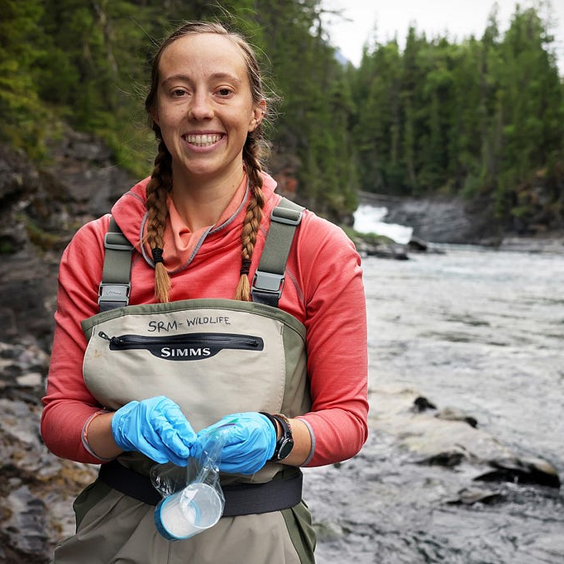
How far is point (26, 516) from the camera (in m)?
3.936
